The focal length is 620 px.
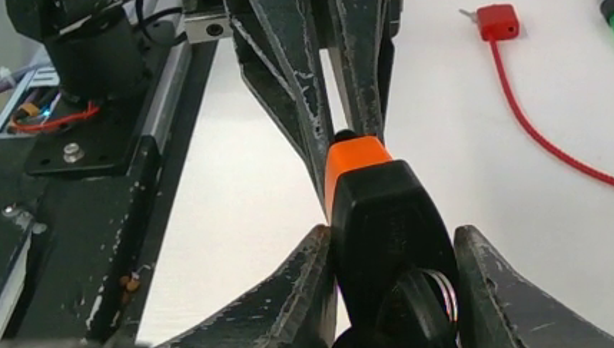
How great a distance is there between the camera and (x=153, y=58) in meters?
0.539

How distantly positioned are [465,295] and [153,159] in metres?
0.382

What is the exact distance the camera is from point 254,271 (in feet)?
1.217

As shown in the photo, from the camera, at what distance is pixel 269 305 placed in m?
0.096

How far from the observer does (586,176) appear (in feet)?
1.282

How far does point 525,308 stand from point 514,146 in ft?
1.166

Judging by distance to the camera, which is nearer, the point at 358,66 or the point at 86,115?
the point at 358,66

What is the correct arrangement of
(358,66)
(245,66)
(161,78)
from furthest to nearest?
(161,78) → (245,66) → (358,66)

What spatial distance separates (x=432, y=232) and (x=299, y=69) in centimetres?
7.1

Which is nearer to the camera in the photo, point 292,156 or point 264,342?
point 264,342

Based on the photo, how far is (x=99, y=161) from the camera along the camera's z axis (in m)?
0.447

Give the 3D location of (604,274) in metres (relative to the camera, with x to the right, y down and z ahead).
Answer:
(0.171, 0.058, 0.334)

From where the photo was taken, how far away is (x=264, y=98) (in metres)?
0.214

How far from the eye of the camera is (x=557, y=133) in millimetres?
426

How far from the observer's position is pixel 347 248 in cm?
11.8

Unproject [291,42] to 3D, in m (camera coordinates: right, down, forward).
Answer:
(-0.004, -0.036, 0.170)
